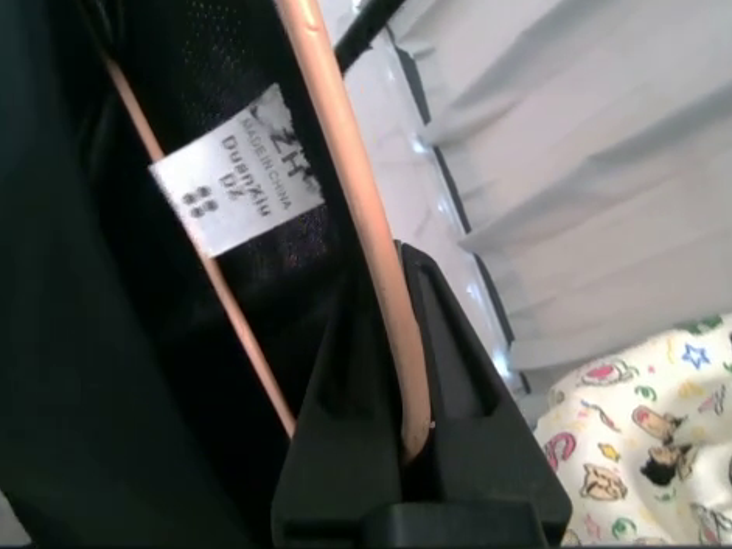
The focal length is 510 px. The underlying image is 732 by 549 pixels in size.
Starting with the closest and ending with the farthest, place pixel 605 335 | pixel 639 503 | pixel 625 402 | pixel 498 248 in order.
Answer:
1. pixel 639 503
2. pixel 625 402
3. pixel 605 335
4. pixel 498 248

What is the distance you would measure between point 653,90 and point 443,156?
683 mm

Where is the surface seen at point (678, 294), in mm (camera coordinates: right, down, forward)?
(782, 51, 1286)

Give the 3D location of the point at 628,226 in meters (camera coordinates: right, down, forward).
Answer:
(0.696, -0.128, 1.361)

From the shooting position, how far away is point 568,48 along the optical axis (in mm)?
1381

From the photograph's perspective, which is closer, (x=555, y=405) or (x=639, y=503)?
(x=639, y=503)

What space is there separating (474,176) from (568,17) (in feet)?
1.755

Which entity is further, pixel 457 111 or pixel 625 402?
pixel 457 111

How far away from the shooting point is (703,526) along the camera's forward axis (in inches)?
17.97

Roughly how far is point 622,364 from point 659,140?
33.88 inches

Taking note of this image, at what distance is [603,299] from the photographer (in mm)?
1447

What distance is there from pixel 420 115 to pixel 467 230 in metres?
0.448

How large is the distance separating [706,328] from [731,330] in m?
0.024

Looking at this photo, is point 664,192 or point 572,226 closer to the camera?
point 664,192

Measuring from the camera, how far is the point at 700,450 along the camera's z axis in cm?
50.1

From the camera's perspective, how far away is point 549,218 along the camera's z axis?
1.517 meters

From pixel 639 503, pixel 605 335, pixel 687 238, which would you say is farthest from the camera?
pixel 605 335

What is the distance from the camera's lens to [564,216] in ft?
4.876

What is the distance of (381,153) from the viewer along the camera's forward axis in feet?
5.383

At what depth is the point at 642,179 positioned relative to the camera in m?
1.307

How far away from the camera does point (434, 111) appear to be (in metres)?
1.763

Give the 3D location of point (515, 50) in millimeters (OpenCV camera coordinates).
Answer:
(431, -648, 1471)

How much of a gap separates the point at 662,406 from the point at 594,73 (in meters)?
1.046
